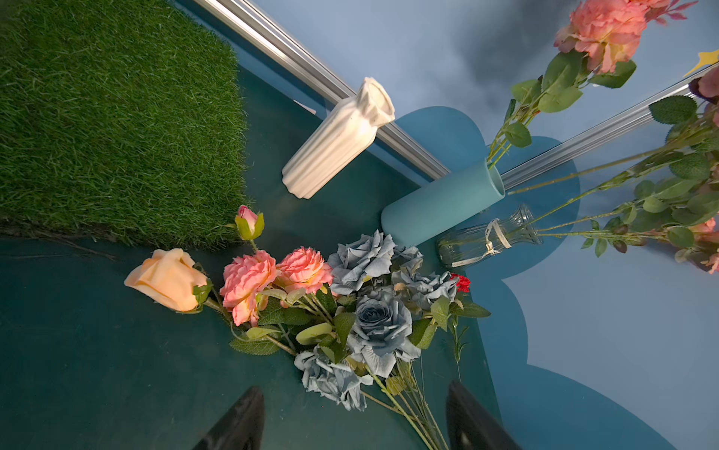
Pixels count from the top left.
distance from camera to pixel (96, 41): 24.5 cm
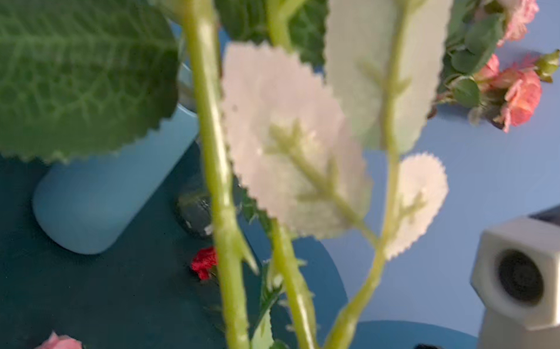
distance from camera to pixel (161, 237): 52.6 cm
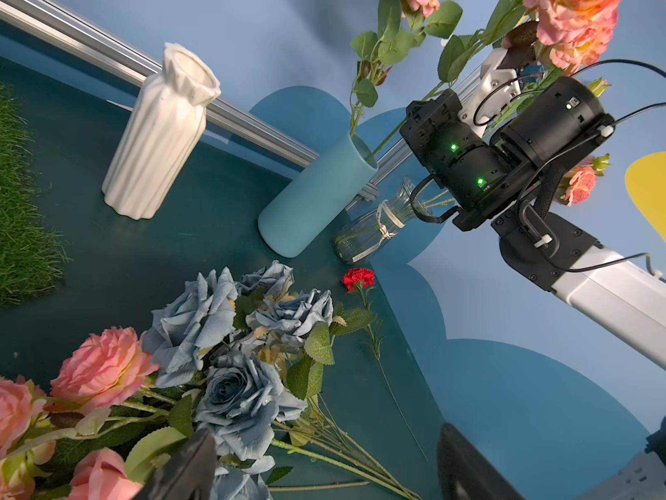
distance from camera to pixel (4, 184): 24.0 cm
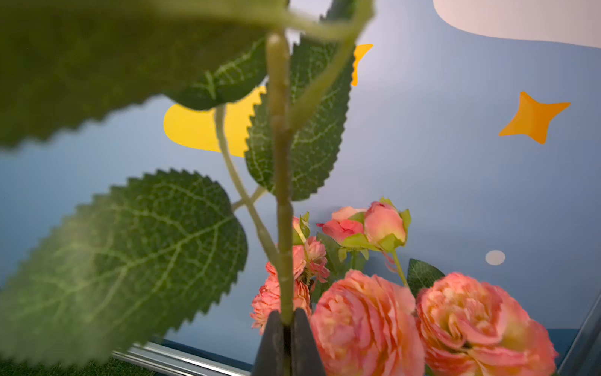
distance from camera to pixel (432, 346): 16.1 cm
